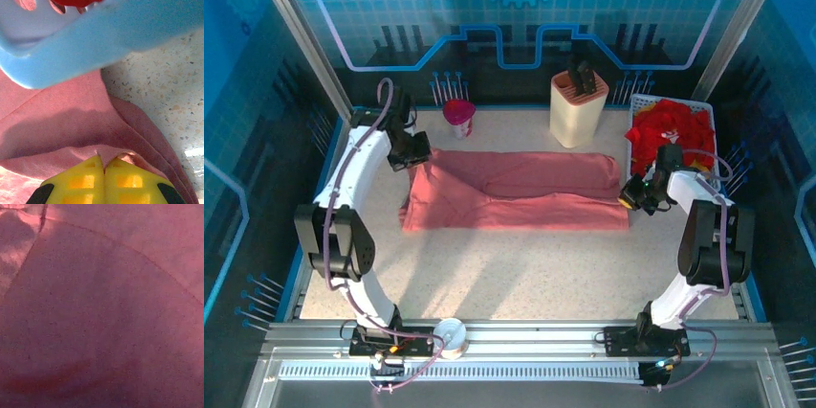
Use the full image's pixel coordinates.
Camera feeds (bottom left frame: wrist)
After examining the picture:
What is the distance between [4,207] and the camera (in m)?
0.24

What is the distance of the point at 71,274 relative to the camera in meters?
0.26

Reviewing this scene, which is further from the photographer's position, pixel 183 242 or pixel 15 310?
pixel 183 242

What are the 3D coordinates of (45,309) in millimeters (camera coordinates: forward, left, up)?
(251, 42, -3)

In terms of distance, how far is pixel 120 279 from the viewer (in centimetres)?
26.5

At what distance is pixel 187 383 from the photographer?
282mm

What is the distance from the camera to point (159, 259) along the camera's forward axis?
0.890ft

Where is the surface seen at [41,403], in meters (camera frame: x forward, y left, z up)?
(0.249, 0.046, -0.075)

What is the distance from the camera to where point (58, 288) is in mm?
253

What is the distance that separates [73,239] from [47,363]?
0.10 metres

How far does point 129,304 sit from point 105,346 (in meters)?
0.04

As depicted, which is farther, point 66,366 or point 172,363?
point 172,363

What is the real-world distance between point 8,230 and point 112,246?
0.08 m

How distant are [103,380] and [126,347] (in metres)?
0.03

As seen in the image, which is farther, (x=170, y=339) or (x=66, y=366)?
(x=170, y=339)

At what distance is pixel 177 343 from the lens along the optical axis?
0.914ft

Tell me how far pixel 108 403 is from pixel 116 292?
8.9 cm

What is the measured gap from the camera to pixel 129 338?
0.881 ft

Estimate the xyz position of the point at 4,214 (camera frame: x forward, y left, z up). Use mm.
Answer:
(242, 69, 64)

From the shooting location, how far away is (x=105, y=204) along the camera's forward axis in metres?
0.26

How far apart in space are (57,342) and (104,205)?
0.11m
